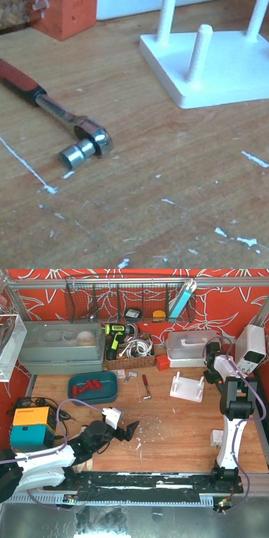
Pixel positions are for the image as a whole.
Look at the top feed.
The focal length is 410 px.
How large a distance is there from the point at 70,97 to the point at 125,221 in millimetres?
149

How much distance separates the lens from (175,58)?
1.407 ft

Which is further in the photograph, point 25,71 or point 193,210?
point 25,71

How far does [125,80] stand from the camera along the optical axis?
0.413m

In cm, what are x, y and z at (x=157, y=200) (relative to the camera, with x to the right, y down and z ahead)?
(1.7, 4.8, 29.7)

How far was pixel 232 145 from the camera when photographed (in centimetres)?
35.6

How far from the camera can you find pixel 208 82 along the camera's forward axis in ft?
1.313

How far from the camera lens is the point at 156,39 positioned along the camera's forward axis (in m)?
0.449

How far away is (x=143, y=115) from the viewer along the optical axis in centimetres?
37.2

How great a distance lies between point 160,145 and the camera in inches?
13.56

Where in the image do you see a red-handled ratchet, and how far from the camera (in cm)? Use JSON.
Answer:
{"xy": [53, 105], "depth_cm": 34.3}

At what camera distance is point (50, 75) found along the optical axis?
403 millimetres

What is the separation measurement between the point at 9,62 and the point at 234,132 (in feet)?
0.751

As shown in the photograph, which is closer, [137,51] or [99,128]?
[99,128]

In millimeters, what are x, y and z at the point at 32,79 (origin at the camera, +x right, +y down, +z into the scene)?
(-88, -48, 361)

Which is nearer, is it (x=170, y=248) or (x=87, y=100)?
(x=170, y=248)

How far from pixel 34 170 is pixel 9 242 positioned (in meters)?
0.064

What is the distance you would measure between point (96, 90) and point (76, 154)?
4.19 inches
